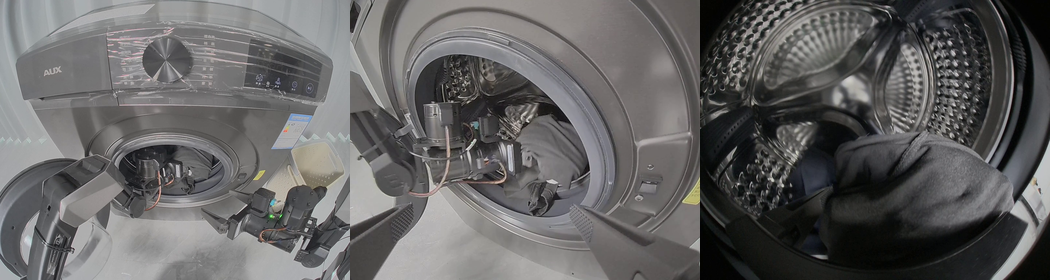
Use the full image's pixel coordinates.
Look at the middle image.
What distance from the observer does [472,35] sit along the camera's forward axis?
4.72 inches

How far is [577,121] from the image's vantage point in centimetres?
13.3

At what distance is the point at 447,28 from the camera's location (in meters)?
0.13

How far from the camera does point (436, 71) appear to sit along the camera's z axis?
0.23 metres

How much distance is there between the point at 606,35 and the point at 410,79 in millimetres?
240

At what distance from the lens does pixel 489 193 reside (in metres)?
0.35

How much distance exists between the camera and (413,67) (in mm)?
178

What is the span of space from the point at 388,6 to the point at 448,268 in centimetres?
75.1

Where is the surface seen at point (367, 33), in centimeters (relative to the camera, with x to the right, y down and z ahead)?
(-24.8, -17.2, 16.4)

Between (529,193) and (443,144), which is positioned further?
(529,193)

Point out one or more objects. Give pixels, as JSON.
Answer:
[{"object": "dark grey garment", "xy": [553, 149]}]

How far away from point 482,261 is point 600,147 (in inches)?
23.71

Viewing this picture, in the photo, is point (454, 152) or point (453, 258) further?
point (453, 258)

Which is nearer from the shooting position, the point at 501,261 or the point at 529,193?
the point at 529,193

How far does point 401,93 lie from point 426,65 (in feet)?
0.44

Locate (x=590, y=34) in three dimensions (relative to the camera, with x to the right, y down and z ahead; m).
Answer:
(0.044, -0.063, 0.093)

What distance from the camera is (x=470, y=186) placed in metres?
0.35

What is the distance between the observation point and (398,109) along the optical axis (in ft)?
0.94
